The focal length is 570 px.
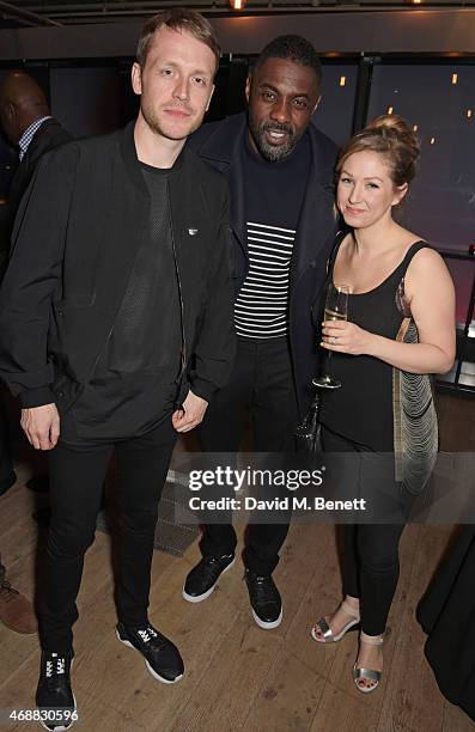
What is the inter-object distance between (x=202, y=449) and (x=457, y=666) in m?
1.22

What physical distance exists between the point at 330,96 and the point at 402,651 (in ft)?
16.8

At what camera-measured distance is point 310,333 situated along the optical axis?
213 cm

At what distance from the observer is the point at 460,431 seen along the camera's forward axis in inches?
172

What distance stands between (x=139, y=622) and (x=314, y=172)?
1.74 m

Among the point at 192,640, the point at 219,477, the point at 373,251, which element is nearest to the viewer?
the point at 373,251

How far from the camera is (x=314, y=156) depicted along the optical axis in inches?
81.9

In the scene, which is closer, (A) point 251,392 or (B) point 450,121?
(A) point 251,392

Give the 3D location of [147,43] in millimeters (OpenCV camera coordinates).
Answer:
(-239, -860, 1532)

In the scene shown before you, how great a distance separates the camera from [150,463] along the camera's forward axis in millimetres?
1844

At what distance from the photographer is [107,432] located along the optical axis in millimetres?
1658

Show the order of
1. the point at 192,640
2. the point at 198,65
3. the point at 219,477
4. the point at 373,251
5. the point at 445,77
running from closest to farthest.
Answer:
the point at 198,65, the point at 373,251, the point at 192,640, the point at 219,477, the point at 445,77

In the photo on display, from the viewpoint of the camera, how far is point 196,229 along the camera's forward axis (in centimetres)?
167

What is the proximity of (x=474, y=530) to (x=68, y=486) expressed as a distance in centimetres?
138

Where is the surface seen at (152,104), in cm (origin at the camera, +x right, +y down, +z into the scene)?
(-22, -68, 149)

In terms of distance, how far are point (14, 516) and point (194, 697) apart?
4.53ft

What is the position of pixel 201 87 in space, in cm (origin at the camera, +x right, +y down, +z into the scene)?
(-10, -74, 153)

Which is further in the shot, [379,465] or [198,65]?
[379,465]

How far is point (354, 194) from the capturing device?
1.73 metres

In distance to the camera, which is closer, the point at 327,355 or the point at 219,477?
the point at 327,355

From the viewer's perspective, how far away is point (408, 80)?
17.6 feet

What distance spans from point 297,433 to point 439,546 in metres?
1.40

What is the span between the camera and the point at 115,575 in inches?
99.0
